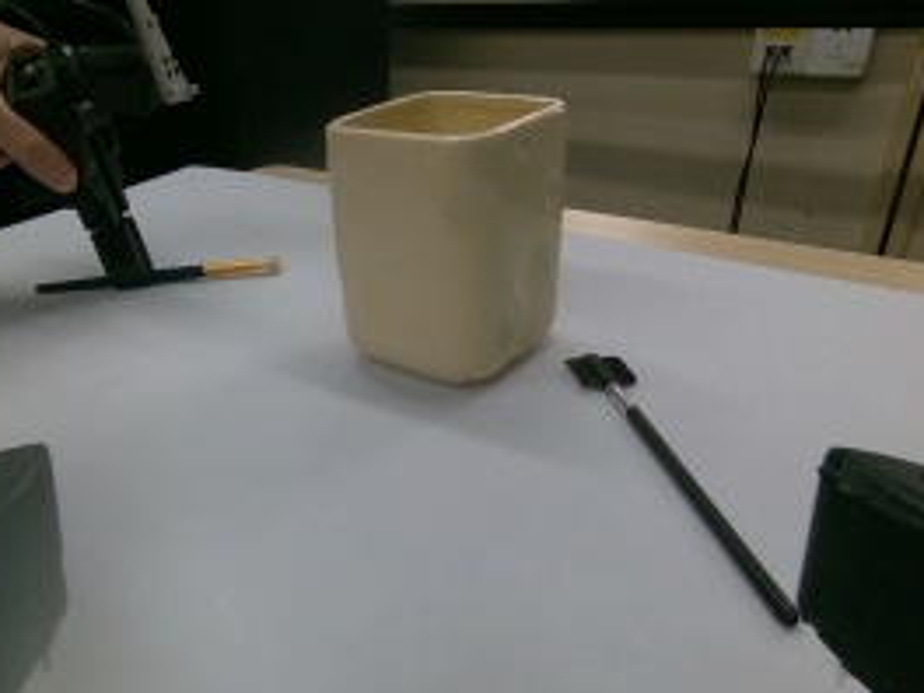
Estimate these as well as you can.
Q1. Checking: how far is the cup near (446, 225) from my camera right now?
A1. 0.299 m

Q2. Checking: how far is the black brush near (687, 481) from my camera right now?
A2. 0.269 m

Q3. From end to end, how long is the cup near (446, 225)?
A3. 0.139 m

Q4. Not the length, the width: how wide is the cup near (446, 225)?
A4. 0.096 m

